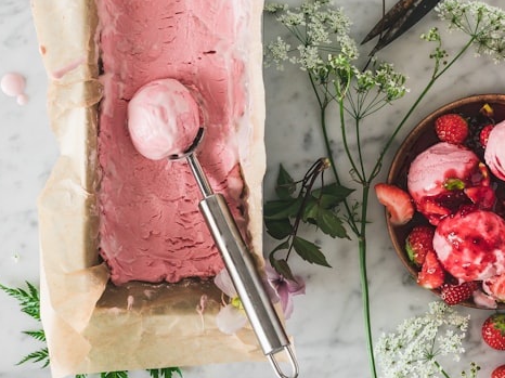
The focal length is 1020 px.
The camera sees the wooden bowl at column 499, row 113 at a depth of 70 cm.
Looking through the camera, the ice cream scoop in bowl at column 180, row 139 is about 65 cm away.
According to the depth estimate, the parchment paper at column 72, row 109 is 66 cm from the camera.
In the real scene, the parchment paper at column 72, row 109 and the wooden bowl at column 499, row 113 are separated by 29 cm, point to point.
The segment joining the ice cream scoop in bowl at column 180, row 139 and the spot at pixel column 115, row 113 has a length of 6 cm.
